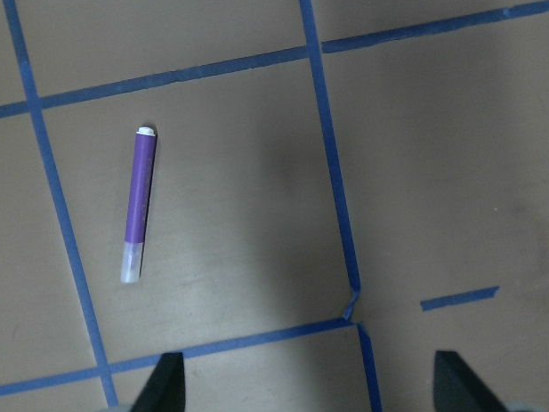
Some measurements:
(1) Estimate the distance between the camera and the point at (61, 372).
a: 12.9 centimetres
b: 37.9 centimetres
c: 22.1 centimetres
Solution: b
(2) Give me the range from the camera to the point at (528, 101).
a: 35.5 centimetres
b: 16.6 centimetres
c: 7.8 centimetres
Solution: a
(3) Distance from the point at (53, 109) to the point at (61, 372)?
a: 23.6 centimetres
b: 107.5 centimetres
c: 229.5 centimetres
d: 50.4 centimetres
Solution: a
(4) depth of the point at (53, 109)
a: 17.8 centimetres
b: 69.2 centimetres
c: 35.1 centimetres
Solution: c
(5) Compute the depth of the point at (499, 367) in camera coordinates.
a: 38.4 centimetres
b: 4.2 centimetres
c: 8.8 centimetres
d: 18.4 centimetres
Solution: a
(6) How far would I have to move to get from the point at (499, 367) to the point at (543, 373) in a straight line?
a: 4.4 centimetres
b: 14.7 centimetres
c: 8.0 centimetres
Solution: a
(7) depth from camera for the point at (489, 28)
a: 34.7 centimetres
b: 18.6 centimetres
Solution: a
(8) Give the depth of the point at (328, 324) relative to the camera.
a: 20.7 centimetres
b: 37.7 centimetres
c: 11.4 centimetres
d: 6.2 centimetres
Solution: b
